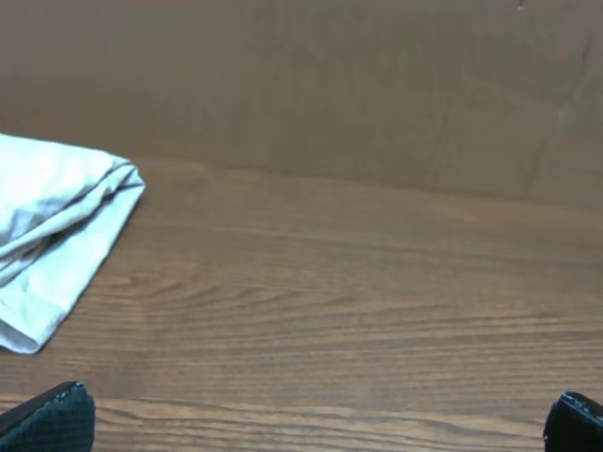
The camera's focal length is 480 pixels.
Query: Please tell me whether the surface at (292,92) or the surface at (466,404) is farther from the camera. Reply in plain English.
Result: The more distant is the surface at (292,92).
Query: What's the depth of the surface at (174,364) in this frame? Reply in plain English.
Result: Somewhere near 31.4 centimeters.
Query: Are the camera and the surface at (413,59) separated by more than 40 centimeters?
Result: Yes.
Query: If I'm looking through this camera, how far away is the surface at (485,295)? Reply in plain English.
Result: 43.1 centimeters or so.
